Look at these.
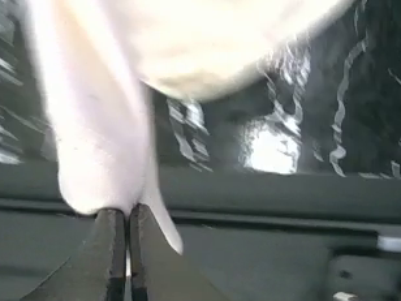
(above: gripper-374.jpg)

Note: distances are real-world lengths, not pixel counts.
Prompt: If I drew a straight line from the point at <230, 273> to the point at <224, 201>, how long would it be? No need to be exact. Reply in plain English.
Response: Around 0.06 meters.

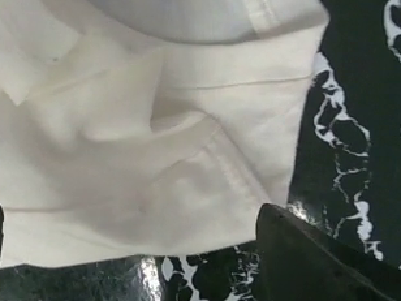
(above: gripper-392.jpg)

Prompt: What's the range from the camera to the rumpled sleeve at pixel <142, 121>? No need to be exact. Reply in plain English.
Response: Estimated at 0.22 meters.

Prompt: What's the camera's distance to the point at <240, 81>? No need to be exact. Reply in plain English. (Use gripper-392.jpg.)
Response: Around 0.23 meters.

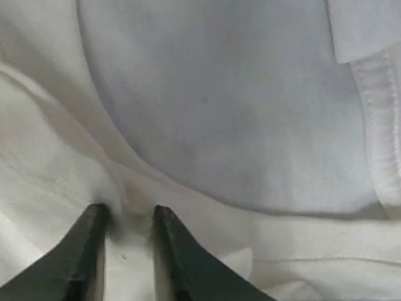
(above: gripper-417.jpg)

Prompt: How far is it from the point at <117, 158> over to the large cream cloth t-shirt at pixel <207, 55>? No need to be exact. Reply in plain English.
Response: ~0.04 meters

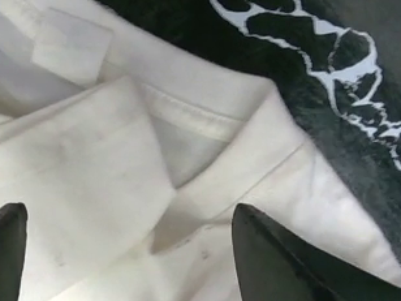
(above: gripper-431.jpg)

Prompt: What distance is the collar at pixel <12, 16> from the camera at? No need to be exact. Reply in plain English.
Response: That's 0.21 meters.

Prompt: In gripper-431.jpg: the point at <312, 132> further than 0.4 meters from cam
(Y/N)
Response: N

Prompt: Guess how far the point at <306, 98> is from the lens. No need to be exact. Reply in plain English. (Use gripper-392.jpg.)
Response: 0.25 meters or so.

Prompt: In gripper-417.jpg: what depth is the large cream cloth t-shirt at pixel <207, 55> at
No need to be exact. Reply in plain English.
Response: That's 0.14 meters.

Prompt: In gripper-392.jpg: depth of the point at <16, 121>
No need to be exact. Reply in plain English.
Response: About 0.20 meters from the camera.

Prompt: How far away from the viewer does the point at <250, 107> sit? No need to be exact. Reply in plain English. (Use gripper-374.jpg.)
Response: 0.36 meters from the camera.

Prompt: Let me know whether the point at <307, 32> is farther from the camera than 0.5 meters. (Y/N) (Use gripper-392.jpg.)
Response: N

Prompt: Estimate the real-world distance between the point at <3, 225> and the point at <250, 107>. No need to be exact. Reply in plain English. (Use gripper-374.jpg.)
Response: They're about 0.22 meters apart.

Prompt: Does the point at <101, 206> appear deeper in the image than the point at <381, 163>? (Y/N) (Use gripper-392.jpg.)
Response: N

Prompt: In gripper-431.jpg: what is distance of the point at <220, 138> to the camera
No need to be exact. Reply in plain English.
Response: Estimated at 0.22 meters.

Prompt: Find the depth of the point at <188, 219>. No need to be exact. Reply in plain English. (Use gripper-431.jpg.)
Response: It's roughly 0.23 meters from the lens.

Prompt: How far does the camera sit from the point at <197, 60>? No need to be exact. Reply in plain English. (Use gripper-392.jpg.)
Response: It's about 0.23 meters away.

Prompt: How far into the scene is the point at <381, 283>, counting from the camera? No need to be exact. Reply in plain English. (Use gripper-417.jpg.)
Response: Its depth is about 0.20 meters.

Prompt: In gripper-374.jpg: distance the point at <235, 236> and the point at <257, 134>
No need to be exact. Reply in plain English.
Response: Around 0.08 meters.

